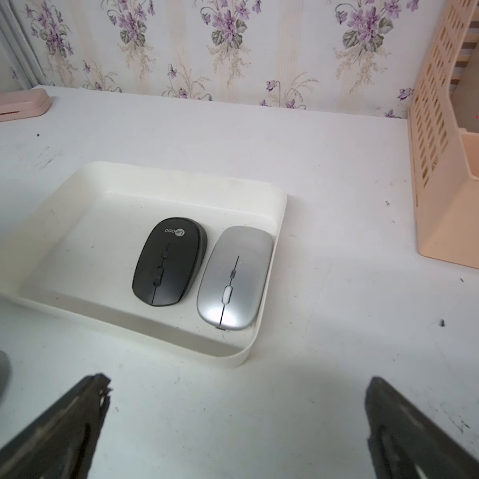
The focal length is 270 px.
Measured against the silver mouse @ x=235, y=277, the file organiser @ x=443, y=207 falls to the right in the image.
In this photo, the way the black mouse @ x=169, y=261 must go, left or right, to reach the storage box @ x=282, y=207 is right.
